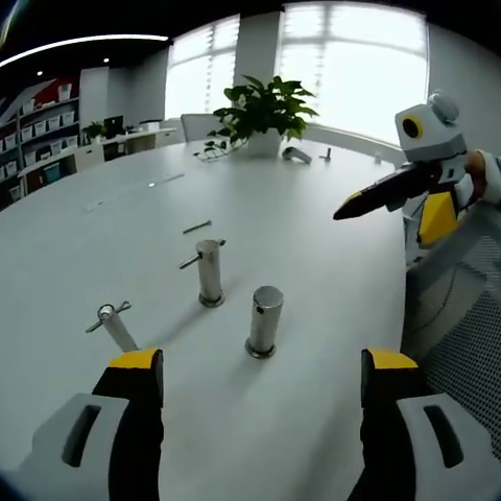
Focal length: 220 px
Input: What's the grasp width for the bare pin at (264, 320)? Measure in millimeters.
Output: Probably around 18 millimeters.
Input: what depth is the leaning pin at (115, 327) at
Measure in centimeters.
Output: The leaning pin at (115, 327) sits about 12.1 centimeters away.
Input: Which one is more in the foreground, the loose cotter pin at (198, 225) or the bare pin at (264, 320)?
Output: The nearer one is the bare pin.
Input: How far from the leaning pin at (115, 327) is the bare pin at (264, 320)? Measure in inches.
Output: Just about 4.0 inches.
